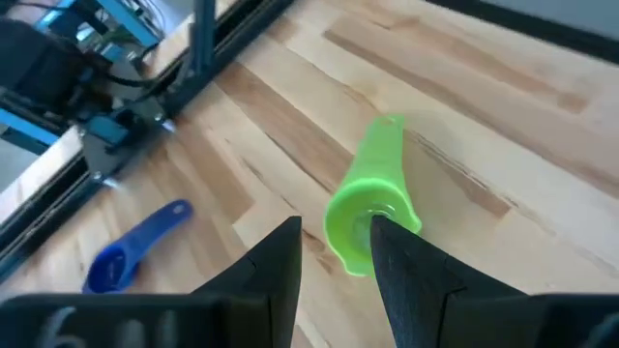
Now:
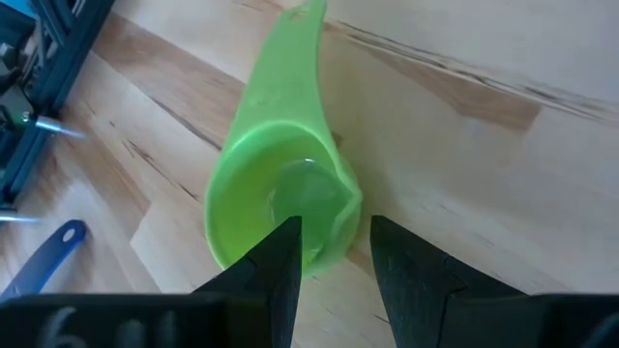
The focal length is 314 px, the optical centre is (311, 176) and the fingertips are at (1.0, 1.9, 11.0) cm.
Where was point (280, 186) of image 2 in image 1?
[368, 215]
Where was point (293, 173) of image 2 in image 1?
[376, 210]
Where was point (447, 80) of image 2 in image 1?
[467, 181]
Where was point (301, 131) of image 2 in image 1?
[391, 189]
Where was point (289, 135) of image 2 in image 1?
[382, 189]
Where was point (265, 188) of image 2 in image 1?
[359, 215]
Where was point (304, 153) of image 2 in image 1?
[386, 200]
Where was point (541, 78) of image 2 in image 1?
[513, 194]
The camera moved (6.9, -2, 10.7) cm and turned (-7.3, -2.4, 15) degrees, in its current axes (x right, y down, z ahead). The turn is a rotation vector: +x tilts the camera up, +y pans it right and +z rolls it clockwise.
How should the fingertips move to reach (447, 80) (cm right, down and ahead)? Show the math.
Same point in image 1: (467, 181)
Lens distortion: small
Corrected for the turn = (467, 181) rotated by (7.3, 2.4, -15) degrees = (477, 97)
Parallax in x = 477 - 447 = 30 px
Pixels from centre = 477 - 311 = 166 px
Depth = (focal length * move right - pixels from centre * move ahead) / parallax = (314 * 6.9 - 166 * 10.7) / 30 = (2166.6 - 1776.2) / 30 = 390.4 / 30 = 13.0 cm
Right of the camera = (x - centre x) * depth / focal length = (447 - 311) * 13.0 / 314 = 5.6 cm
Down from the camera = (y - centre y) * depth / focal length = (80 - 176) * 13.0 / 314 = -4.0 cm
From the fingertips = (right, down, depth) - fingertips = (5.6, -4.0, 13.0) - (1.0, 1.9, 11.0) = (4.6, -5.9, 2.0) cm
Would closing now pinch that exact spot? no
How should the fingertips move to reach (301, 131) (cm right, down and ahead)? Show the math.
Same point in image 1: (391, 189)
Lens distortion: small
Corrected for the turn = (391, 189) rotated by (7.3, 2.4, -15) degrees = (401, 126)
Parallax in x = 401 - 301 = 100 px
Pixels from centre = 401 - 311 = 90 px
Depth = (focal length * move right - pixels from centre * move ahead) / parallax = (314 * 6.9 - 90 * 10.7) / 100 = (2166.6 - 963) / 100 = 1203.6 / 100 = 12.0 cm
Right of the camera = (x - centre x) * depth / focal length = (301 - 311) * 12.0 / 314 = -0.4 cm
Down from the camera = (y - centre y) * depth / focal length = (131 - 176) * 12.0 / 314 = -1.7 cm
From the fingertips = (right, down, depth) - fingertips = (-0.4, -1.7, 12.0) - (1.0, 1.9, 11.0) = (-1.4, -3.6, 1.0) cm
Would closing now pinch that exact spot? no
